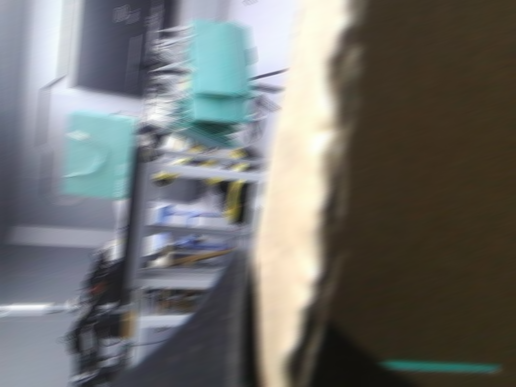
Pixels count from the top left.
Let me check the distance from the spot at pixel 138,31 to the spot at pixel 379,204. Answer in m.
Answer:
4.89 m.
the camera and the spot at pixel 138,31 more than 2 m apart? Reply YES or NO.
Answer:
YES.
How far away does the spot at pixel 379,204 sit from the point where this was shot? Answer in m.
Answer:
0.07 m.
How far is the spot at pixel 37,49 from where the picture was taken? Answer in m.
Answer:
4.36 m.
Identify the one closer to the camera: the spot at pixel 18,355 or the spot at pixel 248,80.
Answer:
The spot at pixel 248,80.
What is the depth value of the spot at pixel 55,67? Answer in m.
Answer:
4.43 m.
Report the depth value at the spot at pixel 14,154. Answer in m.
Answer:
4.45 m.
